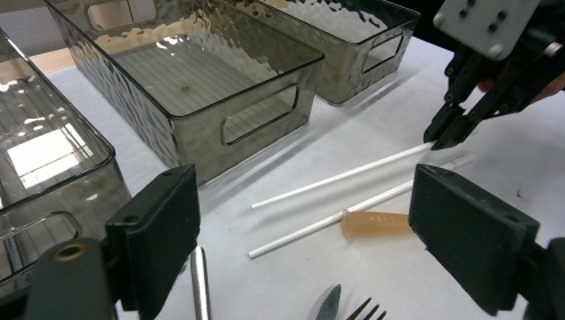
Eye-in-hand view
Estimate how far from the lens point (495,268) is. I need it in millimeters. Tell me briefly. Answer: Relative to the camera, point (495,268) sits at a depth of 65 millimetres.
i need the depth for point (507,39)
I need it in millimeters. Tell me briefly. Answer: Point (507,39) has a depth from the camera of 163 millimetres.
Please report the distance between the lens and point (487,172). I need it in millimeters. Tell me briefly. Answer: Seen from the camera, point (487,172) lies at a depth of 285 millimetres.
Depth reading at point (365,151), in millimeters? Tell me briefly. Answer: From the lens, point (365,151) is about 290 millimetres away.
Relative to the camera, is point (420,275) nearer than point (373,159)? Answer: Yes
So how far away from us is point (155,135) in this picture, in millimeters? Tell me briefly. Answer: Looking through the camera, point (155,135) is about 231 millimetres away.
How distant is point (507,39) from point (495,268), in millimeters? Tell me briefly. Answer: From point (495,268) to point (507,39) it is 156 millimetres.
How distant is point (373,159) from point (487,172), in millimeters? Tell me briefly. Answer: In the real scene, point (487,172) and point (373,159) are separated by 114 millimetres, point to point.
